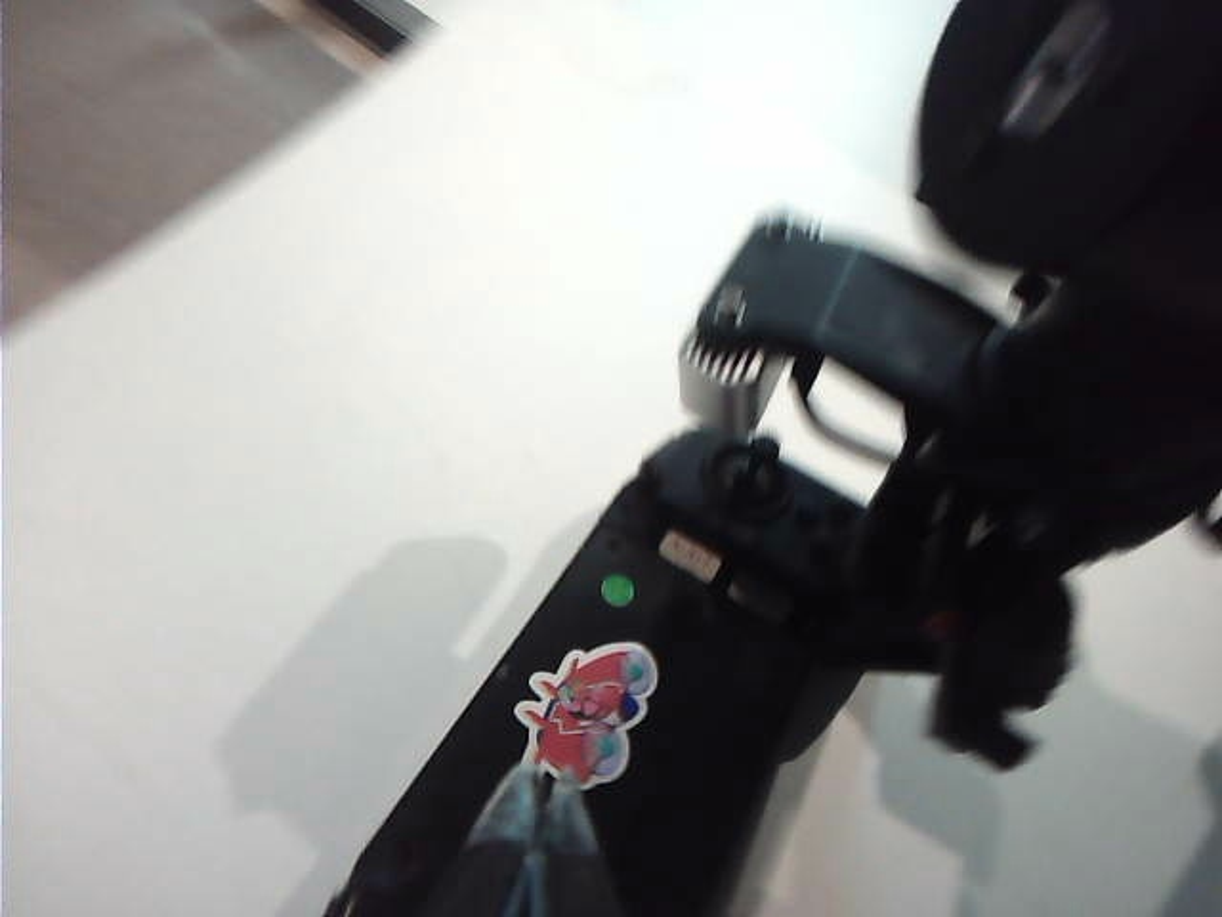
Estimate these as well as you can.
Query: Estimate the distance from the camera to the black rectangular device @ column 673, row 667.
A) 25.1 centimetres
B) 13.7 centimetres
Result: A) 25.1 centimetres
